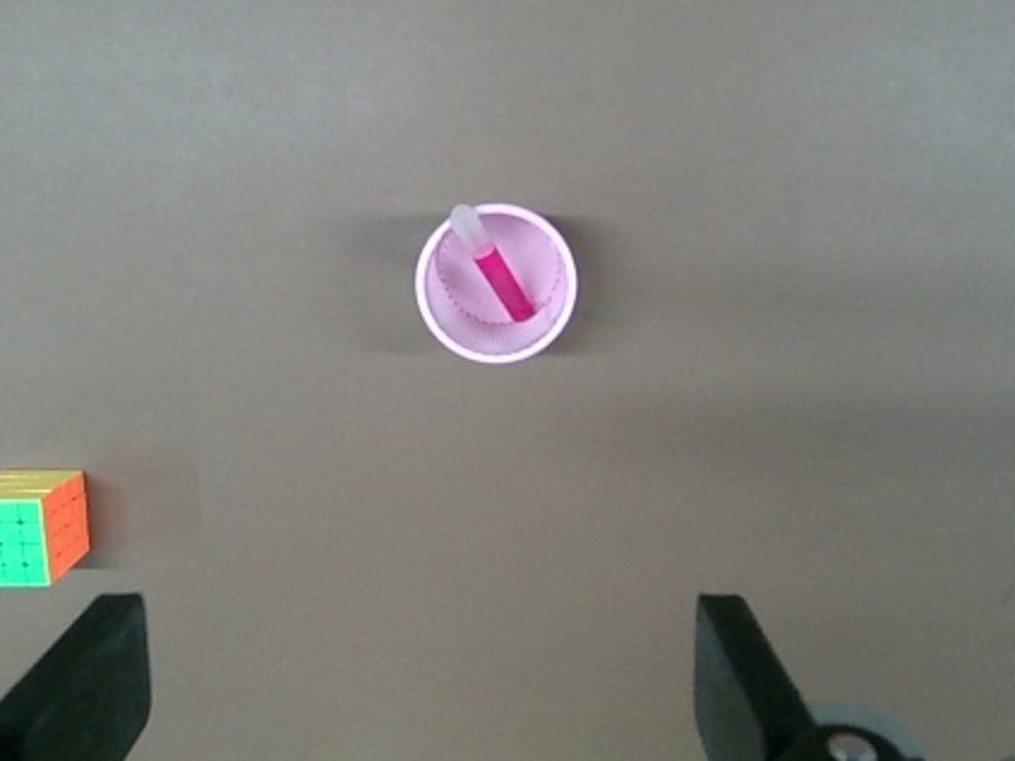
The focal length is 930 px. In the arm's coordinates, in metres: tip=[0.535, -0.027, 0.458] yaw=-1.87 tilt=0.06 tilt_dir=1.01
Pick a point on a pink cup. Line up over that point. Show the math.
Pink cup: pixel (488, 327)
Going straight down, the gripper lands at: (504, 366)
Offset right in the image ≈ -0.014 m
Offset up in the image ≈ 0.014 m
Image right, in the arm's axes = (cos(yaw), sin(yaw)) = (cos(-1.87), sin(-1.87)) = (-0.295, -0.956)
Image up, in the arm's axes = (-sin(yaw), cos(yaw)) = (0.956, -0.295)
Move = offset right × image right + offset up × image up = -0.014 × (-0.295, -0.956) + 0.014 × (0.956, -0.295) = (0.018, 0.009) m
Goal = tip + move = (0.535, -0.027) + (0.018, 0.009) = (0.553, -0.018) m
Length of the move = √(0.018² + 0.009²) = 0.02012 m
Lined up to begin with (within 0.02 m)? 0.02012 ≥ 0.02, so no
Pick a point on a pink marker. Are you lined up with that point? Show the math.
Pink marker: pixel (466, 226)
Going straight down, the gripper lands at: (504, 366)
Offset right in the image ≈ -0.019 m
Offset up in the image ≈ 0.079 m
Image right, in the arm's axes = (cos(yaw), sin(yaw)) = (cos(-1.87), sin(-1.87)) = (-0.295, -0.956)
Image up, in the arm's axes = (-sin(yaw), cos(yaw)) = (0.956, -0.295)
Move = offset right × image right + offset up × image up = -0.019 × (-0.295, -0.956) + 0.079 × (0.956, -0.295) = (0.081, -0.005) m
Goal = tip + move = (0.535, -0.027) + (0.081, -0.005) = (0.616, -0.032) m
Length of the move = √(0.081² + (-0.005)²) = 0.081 m
Lined up (within 0.02 m)? 0.081 ≥ 0.02, so no
